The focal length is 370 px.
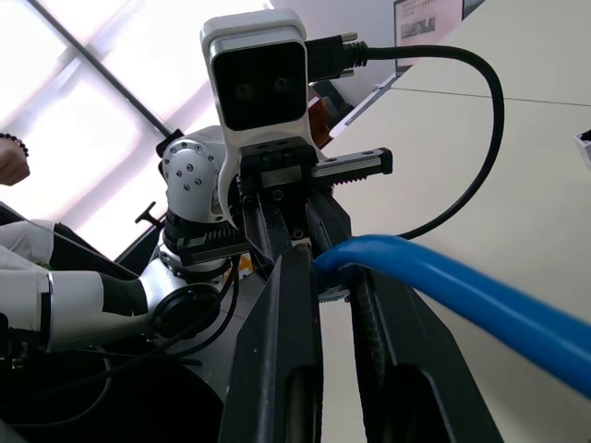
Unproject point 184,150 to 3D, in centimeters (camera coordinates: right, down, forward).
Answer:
(-7.5, -5.0, 25.6)

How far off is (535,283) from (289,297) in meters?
0.258

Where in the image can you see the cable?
[443,286]

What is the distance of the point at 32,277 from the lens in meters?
0.285

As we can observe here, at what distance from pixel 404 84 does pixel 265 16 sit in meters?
0.602

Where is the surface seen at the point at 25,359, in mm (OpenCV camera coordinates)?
(-213, 111, 289)

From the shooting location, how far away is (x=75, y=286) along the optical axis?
0.302 meters

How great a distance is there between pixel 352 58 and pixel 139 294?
0.277 meters

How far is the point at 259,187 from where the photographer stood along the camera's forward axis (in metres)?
0.158

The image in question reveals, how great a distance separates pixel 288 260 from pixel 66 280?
292mm

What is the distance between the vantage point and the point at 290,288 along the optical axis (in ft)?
0.241

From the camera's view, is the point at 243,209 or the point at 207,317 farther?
the point at 207,317

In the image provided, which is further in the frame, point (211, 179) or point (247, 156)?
point (211, 179)

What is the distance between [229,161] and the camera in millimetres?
177

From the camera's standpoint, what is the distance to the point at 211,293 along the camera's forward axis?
0.333 metres

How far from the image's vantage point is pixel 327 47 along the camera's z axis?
159 millimetres

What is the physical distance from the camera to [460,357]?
0.062m

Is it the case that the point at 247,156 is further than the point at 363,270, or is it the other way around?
the point at 247,156
